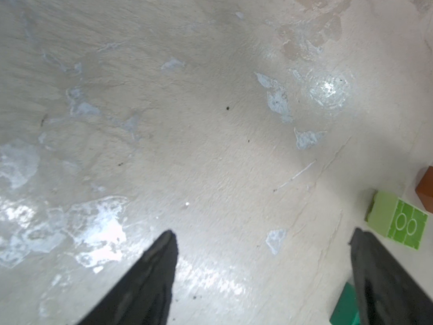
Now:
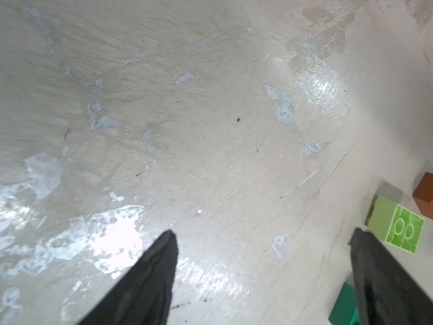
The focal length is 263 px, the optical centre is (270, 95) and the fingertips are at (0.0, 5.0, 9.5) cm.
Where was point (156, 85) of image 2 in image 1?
[139, 71]
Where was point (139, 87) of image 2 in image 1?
[121, 72]
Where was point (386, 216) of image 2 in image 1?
[387, 210]
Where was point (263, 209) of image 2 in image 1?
[255, 202]
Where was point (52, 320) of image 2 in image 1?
[30, 316]
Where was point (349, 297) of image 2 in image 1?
[350, 298]
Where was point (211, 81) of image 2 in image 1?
[198, 67]
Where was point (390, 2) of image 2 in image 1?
out of view
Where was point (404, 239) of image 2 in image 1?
[406, 235]
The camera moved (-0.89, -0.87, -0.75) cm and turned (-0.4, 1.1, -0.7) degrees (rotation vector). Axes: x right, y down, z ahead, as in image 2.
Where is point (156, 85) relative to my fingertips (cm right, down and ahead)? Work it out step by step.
Match in image 1: (139, 71)
Lens distortion: small
With the camera's turn undone = (139, 71) rotated by (0.4, -1.1, 0.7) degrees = (133, 67)
Parallax in x = 133 − 156 = -23 px
Pixels from centre = 133 − 270 = -137 px
Depth = (focal length × move right − pixels from centre × move ahead) / parallax = (263 × (-0.89) − (-137) × (-0.75)) / (-23) = (-234.07 − 102.75) / (-23) = -336.82 / (-23) = 14.6 cm
Right of the camera = (x − centre x) × depth / focal length = (156 − 270) × 14.6 / 263 = -6.3 cm
Down from the camera = (y − centre y) × depth / focal length = (85 − 95) × 14.6 / 263 = -0.6 cm
From the fingertips = (right, down, depth) − fingertips = (-6.3, -0.6, 14.6) − (0.0, 5.0, 9.5) = (-6.3, -5.6, 5.1) cm
Between the fingers? no
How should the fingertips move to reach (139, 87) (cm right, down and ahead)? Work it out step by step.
Match in image 1: (121, 72)
Lens distortion: small
With the camera's turn undone = (121, 72) rotated by (0.4, -1.1, 0.7) degrees = (114, 68)
Parallax in x = 114 − 139 = -25 px
Pixels from centre = 114 − 270 = -156 px
Depth = (focal length × move right − pixels from centre × move ahead) / parallax = (263 × (-0.89) − (-156) × (-0.75)) / (-25) = (-234.07 − 117) / (-25) = -351.07 / (-25) = 14.0 cm
Right of the camera = (x − centre x) × depth / focal length = (139 − 270) × 14.0 / 263 = -7.0 cm
Down from the camera = (y − centre y) × depth / focal length = (87 − 95) × 14.0 / 263 = -0.4 cm
From the fingertips = (right, down, depth) − fingertips = (-7.0, -0.4, 14.0) − (0.0, 5.0, 9.5) = (-7.0, -5.4, 4.5) cm
Between the fingers? no
